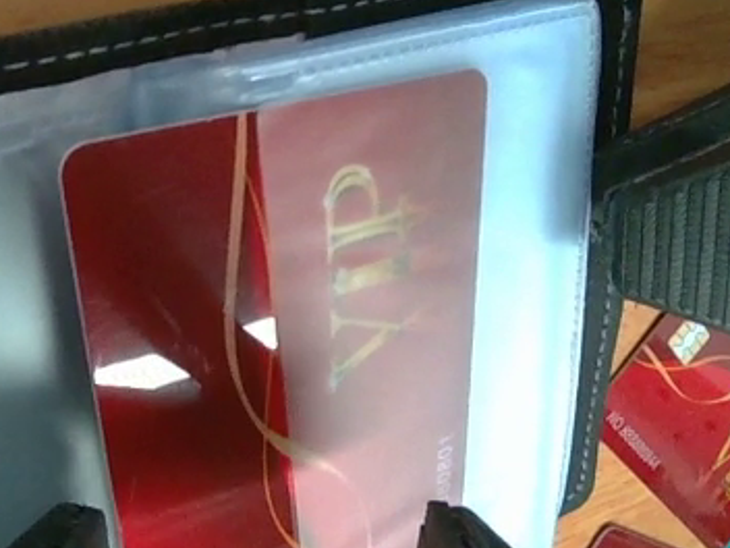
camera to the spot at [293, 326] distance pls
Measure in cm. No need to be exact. 10
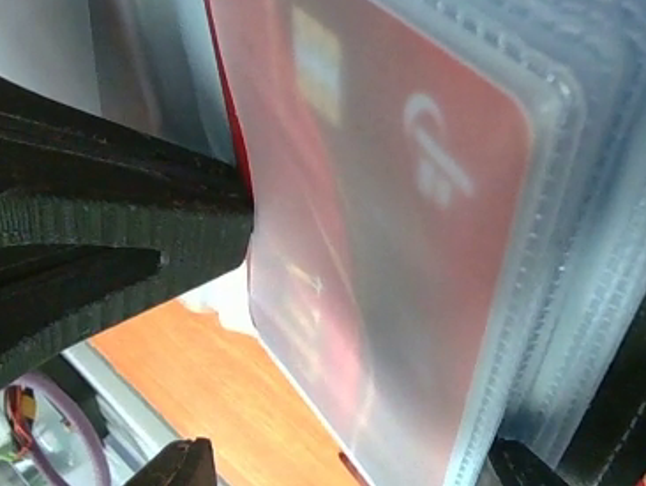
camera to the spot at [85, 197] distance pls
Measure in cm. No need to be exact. 9
